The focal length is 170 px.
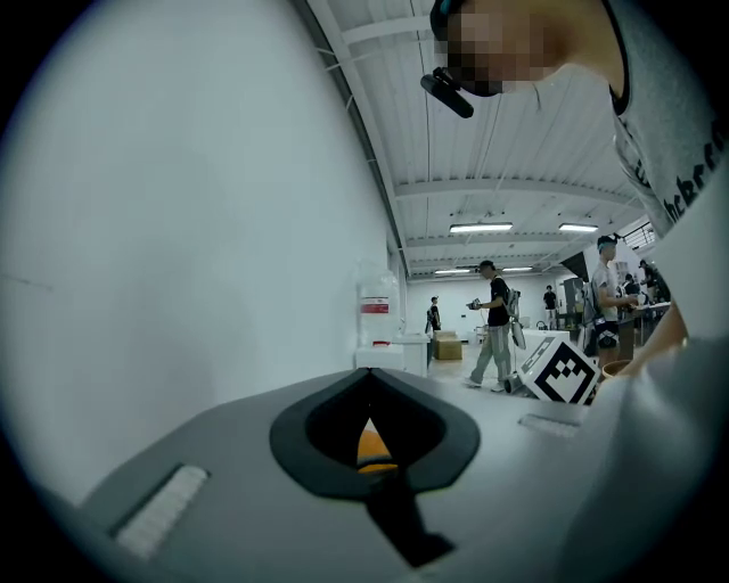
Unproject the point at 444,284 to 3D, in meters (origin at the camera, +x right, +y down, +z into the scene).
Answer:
(2.192, -0.142, 4.556)

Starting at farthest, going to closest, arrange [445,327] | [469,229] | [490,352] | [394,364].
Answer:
[445,327] > [469,229] > [490,352] > [394,364]

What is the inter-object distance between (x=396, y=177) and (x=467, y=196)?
3.953 feet

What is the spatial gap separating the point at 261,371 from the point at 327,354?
0.360 metres

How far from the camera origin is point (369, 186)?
168.0 centimetres

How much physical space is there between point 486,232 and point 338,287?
3921 mm

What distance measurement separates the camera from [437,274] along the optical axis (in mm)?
4614

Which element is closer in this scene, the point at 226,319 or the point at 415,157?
the point at 226,319

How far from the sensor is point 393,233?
11.050 feet

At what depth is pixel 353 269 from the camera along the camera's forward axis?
112.1cm

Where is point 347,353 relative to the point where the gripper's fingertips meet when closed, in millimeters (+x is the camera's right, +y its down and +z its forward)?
(-111, 314, 834)

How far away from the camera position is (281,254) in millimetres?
511

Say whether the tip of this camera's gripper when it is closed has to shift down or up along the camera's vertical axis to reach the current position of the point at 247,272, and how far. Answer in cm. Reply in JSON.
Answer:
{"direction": "up", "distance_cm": 9.5}

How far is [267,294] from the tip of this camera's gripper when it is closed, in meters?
0.445

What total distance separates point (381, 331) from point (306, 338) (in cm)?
53.0

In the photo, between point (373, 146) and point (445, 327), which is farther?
point (445, 327)

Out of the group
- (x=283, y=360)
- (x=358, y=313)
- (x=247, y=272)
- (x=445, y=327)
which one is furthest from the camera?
(x=445, y=327)

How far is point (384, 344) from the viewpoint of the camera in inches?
39.85

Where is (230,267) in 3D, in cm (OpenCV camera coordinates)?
(-31.6, -5.2, 34.1)

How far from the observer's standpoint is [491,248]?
3.751 m

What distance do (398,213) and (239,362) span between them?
2.779m

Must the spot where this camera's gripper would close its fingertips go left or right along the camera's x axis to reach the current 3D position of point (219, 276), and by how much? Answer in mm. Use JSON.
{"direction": "left", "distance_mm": 332}

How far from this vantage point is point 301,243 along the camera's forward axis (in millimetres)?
609

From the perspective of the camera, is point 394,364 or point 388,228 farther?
point 388,228

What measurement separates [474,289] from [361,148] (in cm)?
450.0

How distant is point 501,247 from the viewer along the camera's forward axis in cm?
365.5

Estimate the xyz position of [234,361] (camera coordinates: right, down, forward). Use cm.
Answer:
(-30.7, 16.9, 32.8)
